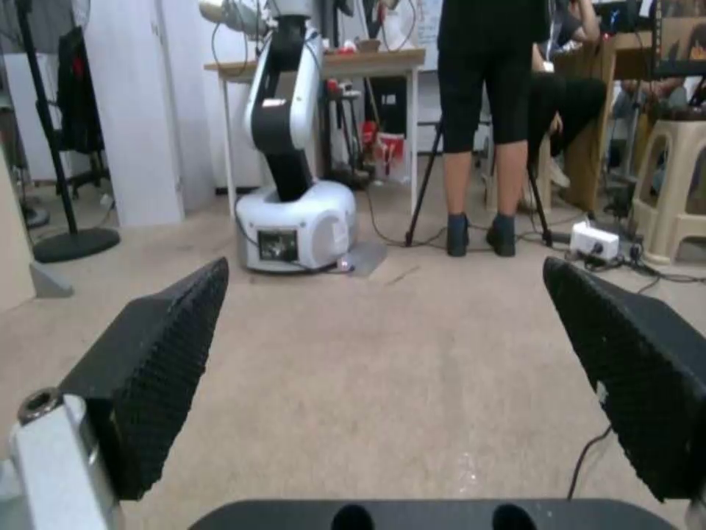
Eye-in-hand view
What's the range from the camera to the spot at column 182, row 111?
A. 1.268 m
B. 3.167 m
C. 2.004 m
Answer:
C.
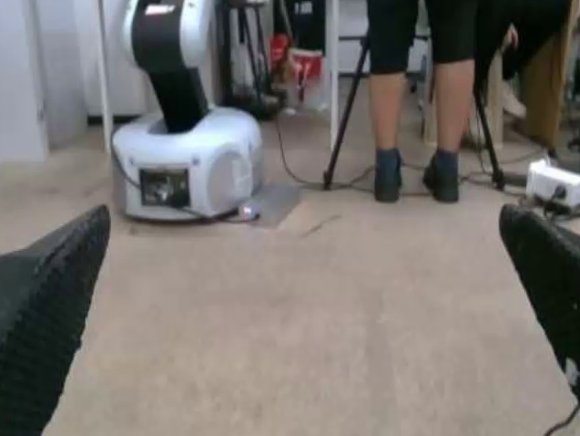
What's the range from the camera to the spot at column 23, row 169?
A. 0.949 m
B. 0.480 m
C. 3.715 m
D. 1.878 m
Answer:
D.
